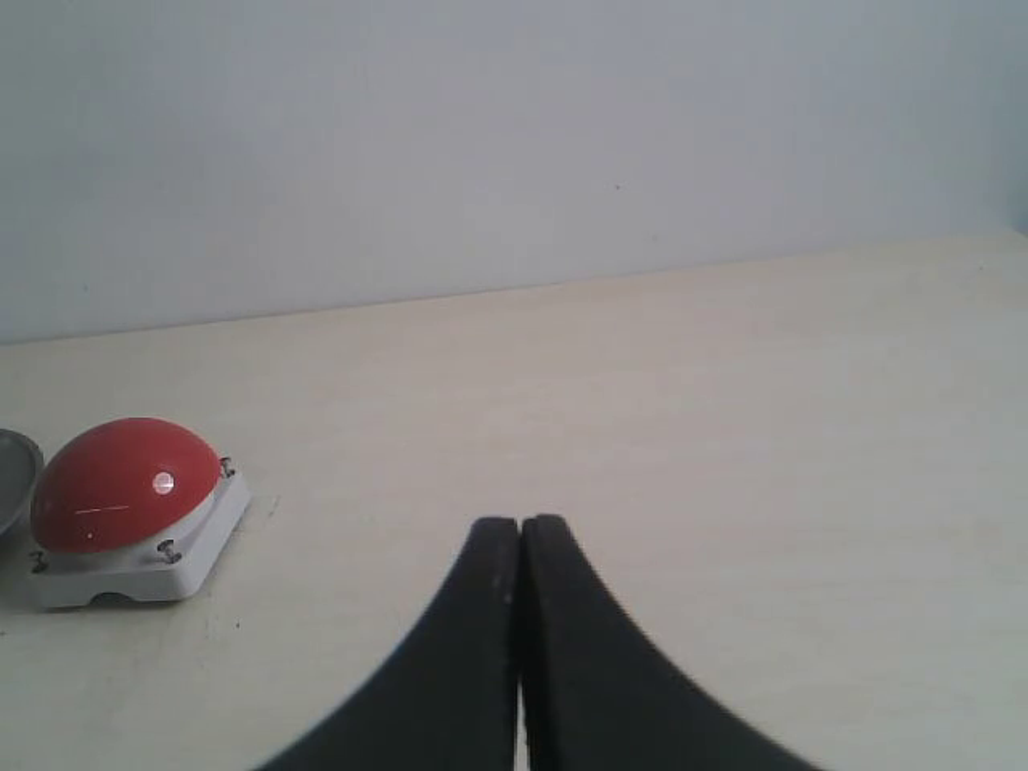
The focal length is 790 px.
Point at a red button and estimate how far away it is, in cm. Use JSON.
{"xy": [126, 484], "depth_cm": 38.6}
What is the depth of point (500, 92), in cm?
58.5
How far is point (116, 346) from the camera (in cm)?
67.0
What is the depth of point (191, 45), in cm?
56.3
